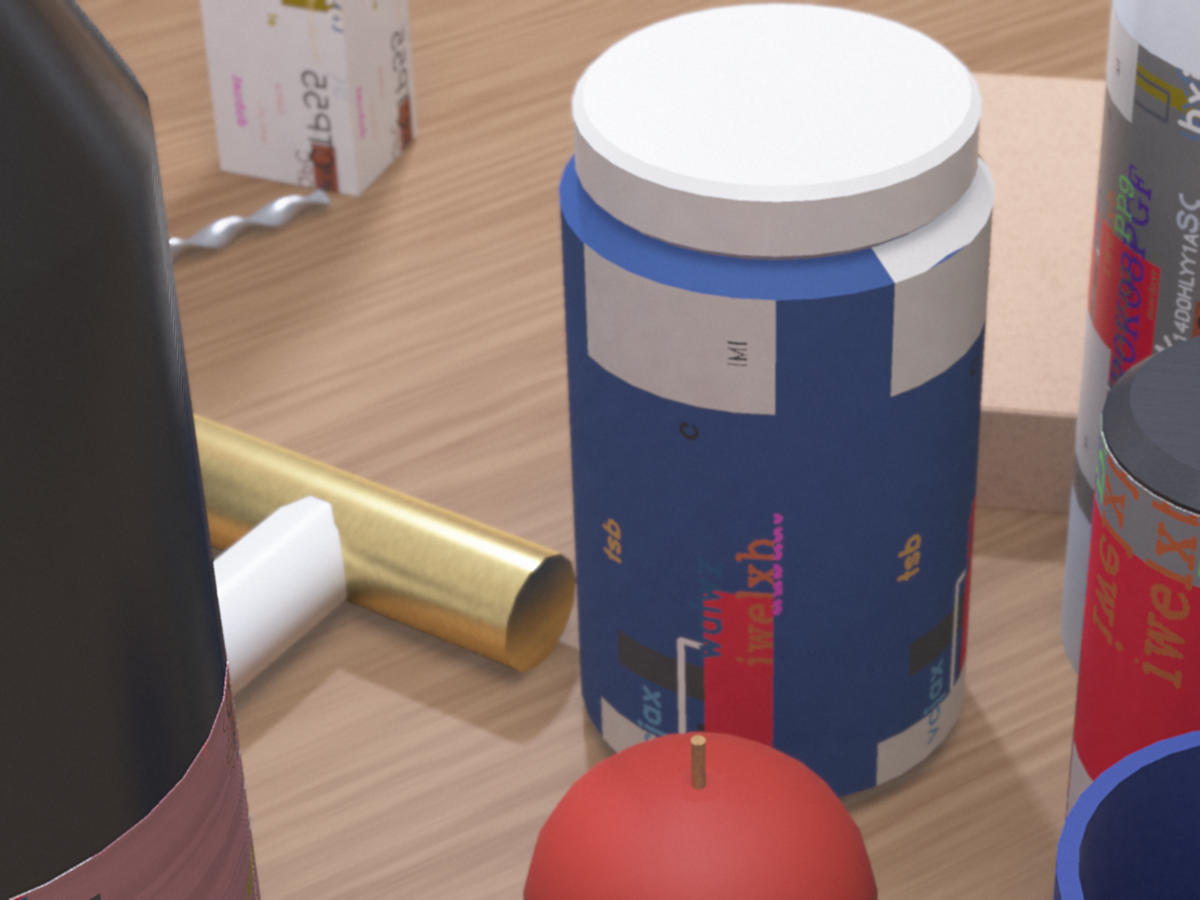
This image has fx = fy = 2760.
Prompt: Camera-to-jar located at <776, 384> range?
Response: 49.3 cm.

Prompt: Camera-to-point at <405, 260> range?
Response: 73.9 cm.

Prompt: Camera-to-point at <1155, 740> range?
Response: 44.7 cm.

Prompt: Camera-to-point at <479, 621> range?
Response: 58.4 cm.

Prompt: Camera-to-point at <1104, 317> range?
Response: 54.0 cm.

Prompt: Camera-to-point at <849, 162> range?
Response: 48.1 cm.

